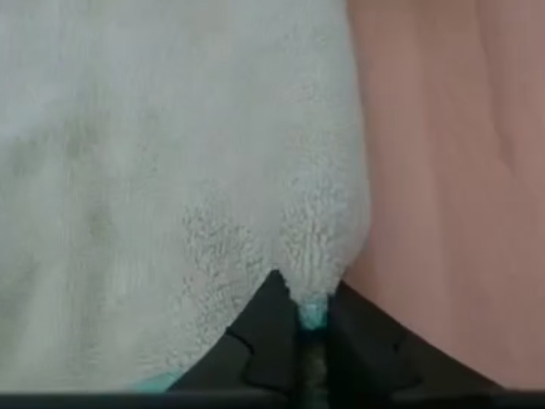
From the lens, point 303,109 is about 14.2 centimeters away.
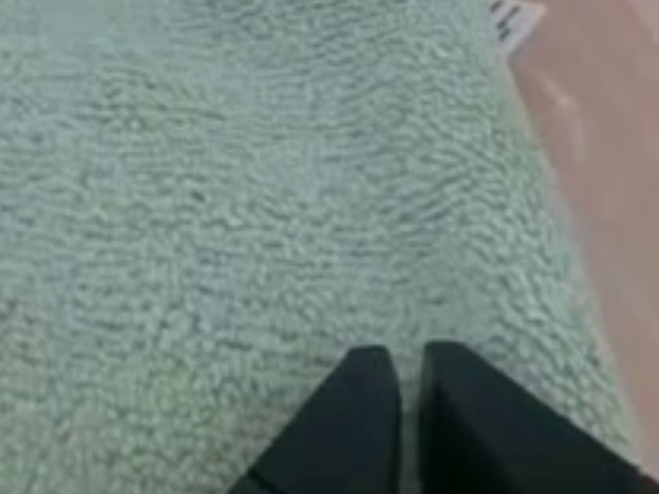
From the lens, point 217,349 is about 11.5 centimeters away.
